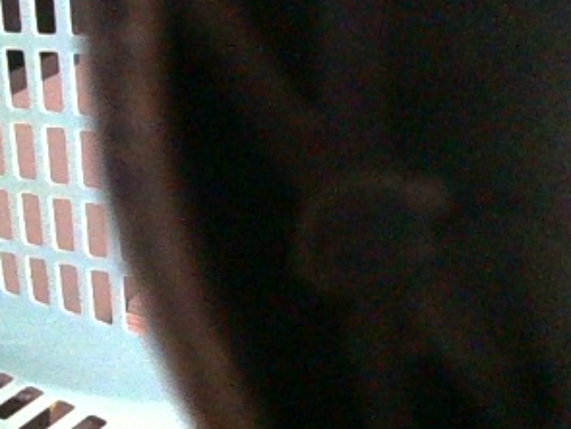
Along the viewing direction, how far away is the spot at (x=74, y=257)? Roughly is fine. Answer in a sentence. Answer: From the lens, the spot at (x=74, y=257) is about 283 mm away.
quick q: the spot at (x=66, y=304) under 200 mm from the cam? Return a boolean. Answer: False
Could you estimate how far the spot at (x=49, y=323) is from the camera? Roughly is fine. Answer in a sentence. Answer: Measured from the camera, the spot at (x=49, y=323) is 295 mm away.
